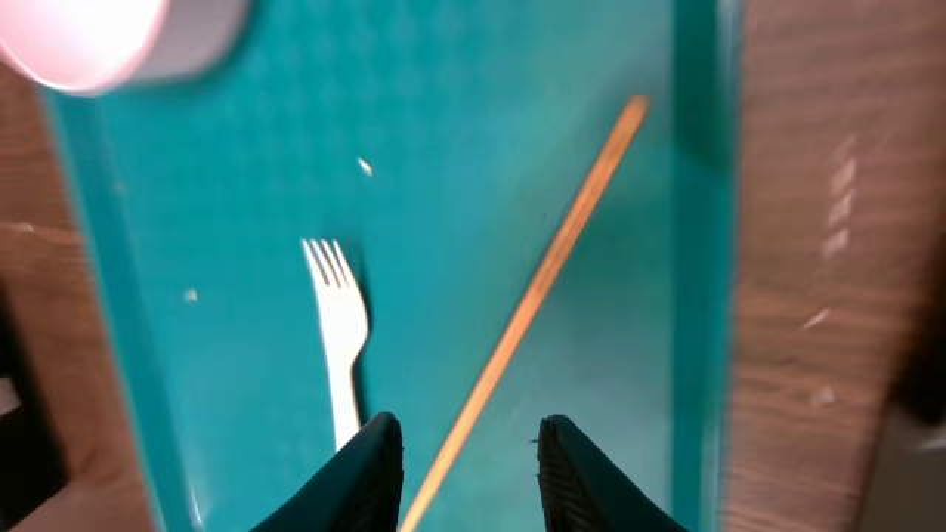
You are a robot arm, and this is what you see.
- claw tip to the teal serving tray @ (467, 93) distance: 0.12 metres
- the fork @ (343, 316) lateral displacement: Left 0.06 metres
- gripper advance to level with the fork @ (343, 316): 0.11 metres
